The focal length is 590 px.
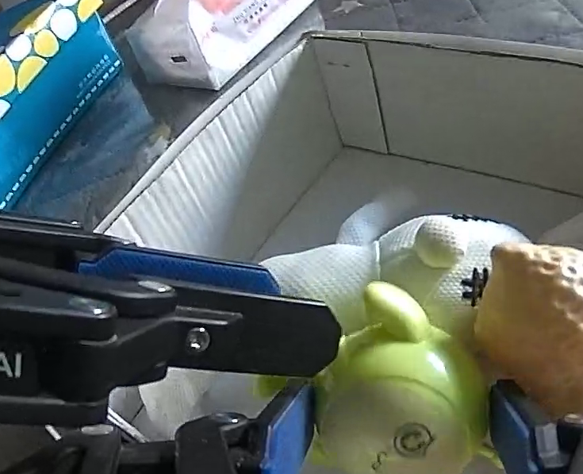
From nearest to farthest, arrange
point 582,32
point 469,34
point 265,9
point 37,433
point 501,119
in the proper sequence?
1. point 501,119
2. point 37,433
3. point 582,32
4. point 469,34
5. point 265,9

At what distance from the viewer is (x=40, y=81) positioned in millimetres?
407

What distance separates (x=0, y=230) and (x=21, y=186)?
11.32 inches

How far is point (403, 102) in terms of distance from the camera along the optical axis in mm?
260

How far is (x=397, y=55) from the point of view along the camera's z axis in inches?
9.50

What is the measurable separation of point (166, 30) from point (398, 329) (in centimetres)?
32.1

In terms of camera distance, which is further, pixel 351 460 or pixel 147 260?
pixel 147 260

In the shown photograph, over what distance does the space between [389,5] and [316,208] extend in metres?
0.214

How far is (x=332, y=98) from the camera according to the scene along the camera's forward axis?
0.284 m

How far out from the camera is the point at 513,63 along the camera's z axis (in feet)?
0.686

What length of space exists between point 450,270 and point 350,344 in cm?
5.1

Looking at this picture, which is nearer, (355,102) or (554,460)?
(554,460)

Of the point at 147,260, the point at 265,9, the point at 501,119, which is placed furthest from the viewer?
the point at 265,9

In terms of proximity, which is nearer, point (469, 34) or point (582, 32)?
point (582, 32)

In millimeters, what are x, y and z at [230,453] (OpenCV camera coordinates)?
(-11, 36, 95)

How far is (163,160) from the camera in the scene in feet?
0.755

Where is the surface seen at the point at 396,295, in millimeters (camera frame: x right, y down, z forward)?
(23, 13, 131)

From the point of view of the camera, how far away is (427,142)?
0.267 m

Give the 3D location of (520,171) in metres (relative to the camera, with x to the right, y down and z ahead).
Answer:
(0.099, -0.029, 0.243)

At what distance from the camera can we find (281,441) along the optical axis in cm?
10.6

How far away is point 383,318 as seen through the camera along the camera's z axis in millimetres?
130

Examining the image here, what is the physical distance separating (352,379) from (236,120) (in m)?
0.147
